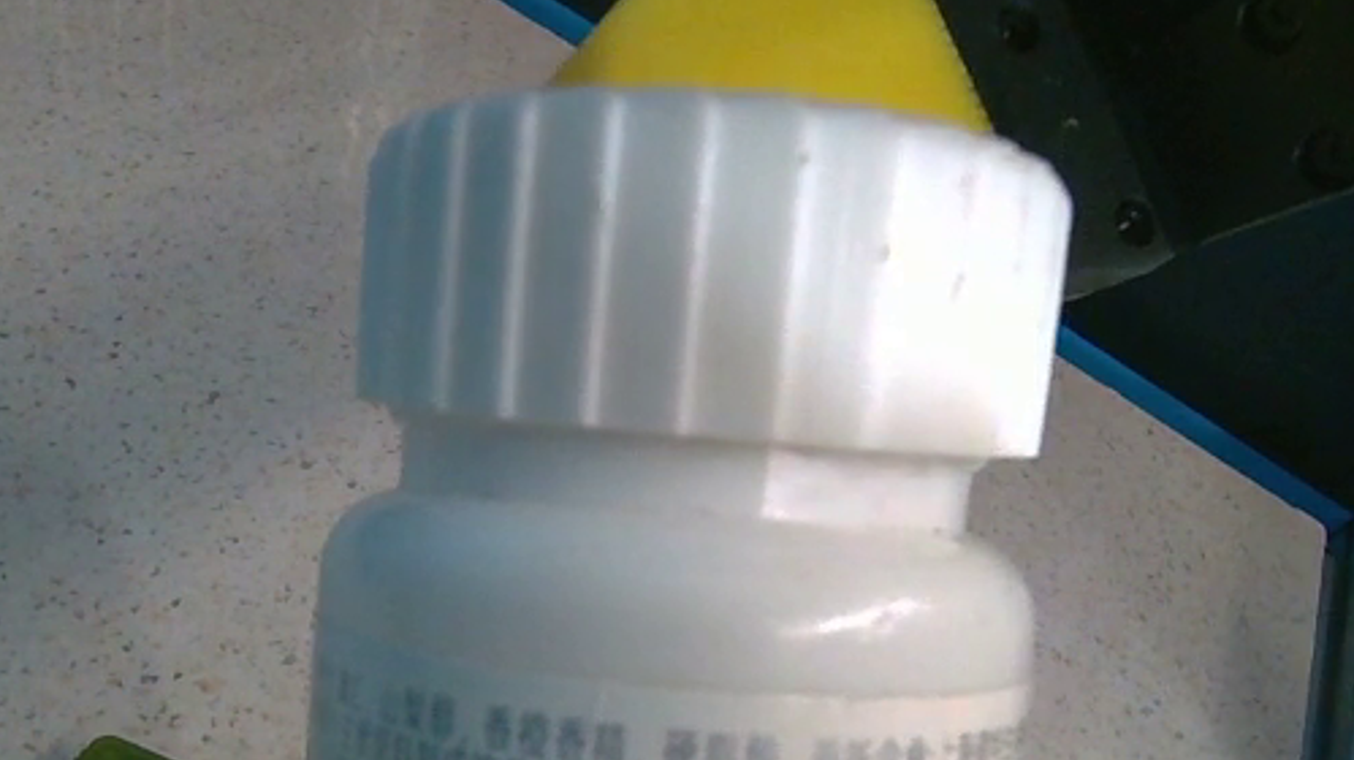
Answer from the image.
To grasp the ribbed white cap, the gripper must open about 0.7 inches.
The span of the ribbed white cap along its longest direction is 1.6 inches.
